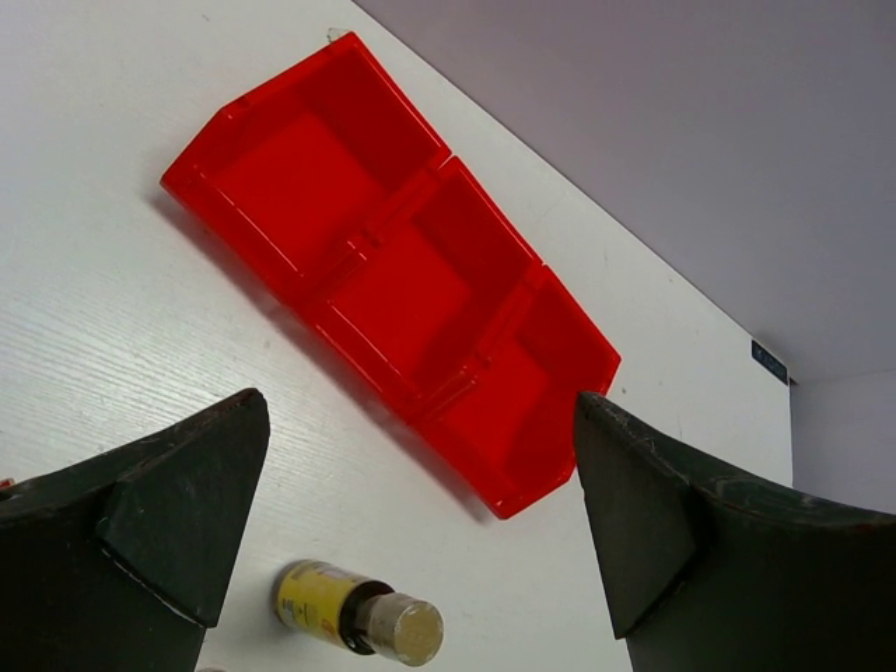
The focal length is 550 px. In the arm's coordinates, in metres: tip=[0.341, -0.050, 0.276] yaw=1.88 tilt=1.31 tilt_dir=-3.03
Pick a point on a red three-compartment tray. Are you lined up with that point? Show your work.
Red three-compartment tray: at (318, 174)
Going straight down, the gripper lands at: (185, 481)
Offset right in the picture ≈ 0.060 m
Offset up in the picture ≈ 0.255 m
Picture right, in the arm's axes = (cos(yaw), sin(yaw)) = (cos(1.88), sin(1.88)) = (-0.304, 0.953)
Picture up, in the arm's axes = (-sin(yaw), cos(yaw)) = (-0.953, -0.304)
Move = offset right × picture right + offset up × picture up = 0.060 × (-0.304, 0.953) + 0.255 × (-0.953, -0.304) = (-0.261, -0.020) m
Goal = tip + move = (0.341, -0.050) + (-0.261, -0.020) = (0.080, -0.070) m
Distance to move = √((-0.261)² + (-0.020)²) = 0.262 m
Lined up (within 0.02 m)? 0.262 ≥ 0.02, so no
